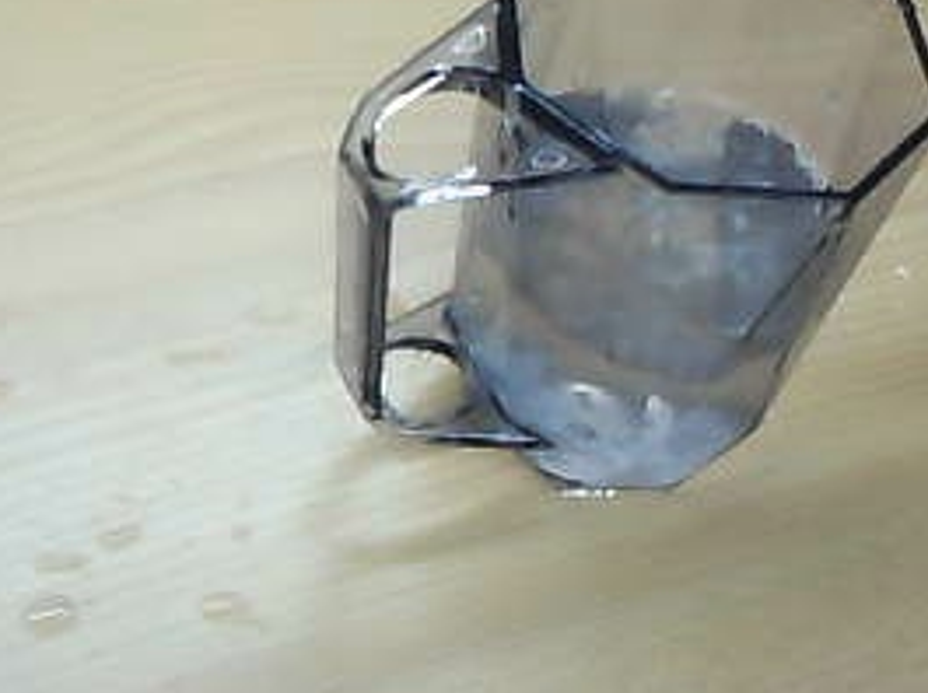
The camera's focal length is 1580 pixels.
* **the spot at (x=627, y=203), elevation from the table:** 3.6 inches
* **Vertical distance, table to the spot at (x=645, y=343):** 2.2 inches
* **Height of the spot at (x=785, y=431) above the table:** 0.0 inches
